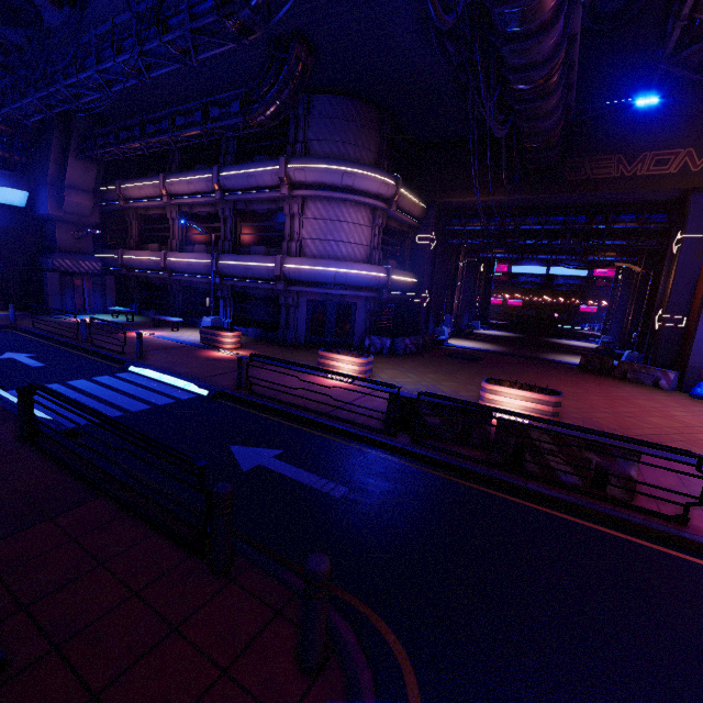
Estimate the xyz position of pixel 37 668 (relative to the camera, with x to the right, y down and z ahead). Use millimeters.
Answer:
(-2691, 2719, 3016)

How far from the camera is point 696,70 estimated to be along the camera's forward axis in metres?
16.1

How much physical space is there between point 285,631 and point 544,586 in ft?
11.1

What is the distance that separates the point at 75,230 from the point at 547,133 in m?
28.9

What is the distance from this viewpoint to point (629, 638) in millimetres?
3959

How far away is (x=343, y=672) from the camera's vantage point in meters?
3.19

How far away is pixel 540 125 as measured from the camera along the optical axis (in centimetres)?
1445

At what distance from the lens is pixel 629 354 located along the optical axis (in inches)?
819

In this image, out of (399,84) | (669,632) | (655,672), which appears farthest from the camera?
(399,84)

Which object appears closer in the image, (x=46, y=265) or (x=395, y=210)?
(x=395, y=210)

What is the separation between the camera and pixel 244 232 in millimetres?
20625

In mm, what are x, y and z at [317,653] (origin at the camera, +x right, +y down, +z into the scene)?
(-297, 2677, 3121)

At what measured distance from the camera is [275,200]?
1903 cm

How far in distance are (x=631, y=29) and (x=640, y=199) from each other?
801 centimetres

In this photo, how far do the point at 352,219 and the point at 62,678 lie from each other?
1817cm

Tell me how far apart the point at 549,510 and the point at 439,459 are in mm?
2112

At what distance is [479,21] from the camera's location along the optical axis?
33.2 ft

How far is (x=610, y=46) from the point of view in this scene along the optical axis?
1762 centimetres

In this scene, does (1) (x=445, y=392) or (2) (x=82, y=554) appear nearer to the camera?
(2) (x=82, y=554)

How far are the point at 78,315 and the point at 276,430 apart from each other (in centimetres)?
2283

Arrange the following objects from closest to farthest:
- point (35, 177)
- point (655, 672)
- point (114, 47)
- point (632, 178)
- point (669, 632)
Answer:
point (655, 672), point (669, 632), point (114, 47), point (632, 178), point (35, 177)

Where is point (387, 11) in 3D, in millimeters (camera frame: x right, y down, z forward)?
(1211, -11531, 11922)

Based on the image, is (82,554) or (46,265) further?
(46,265)
